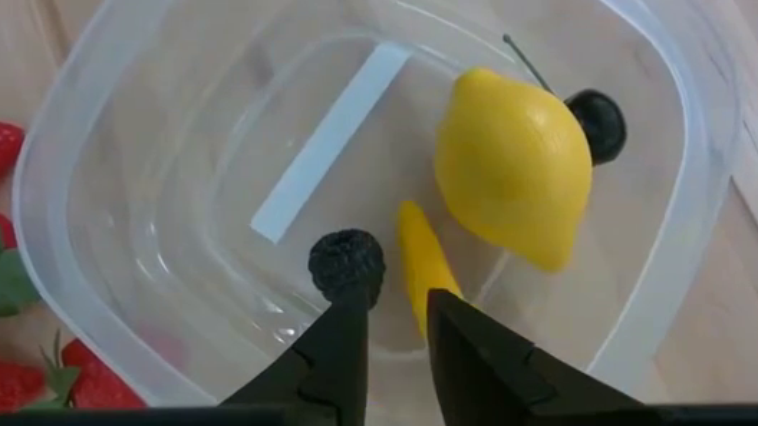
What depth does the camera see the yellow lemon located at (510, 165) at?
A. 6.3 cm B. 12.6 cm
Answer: B. 12.6 cm
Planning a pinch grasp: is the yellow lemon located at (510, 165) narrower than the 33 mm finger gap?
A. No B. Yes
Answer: A. No
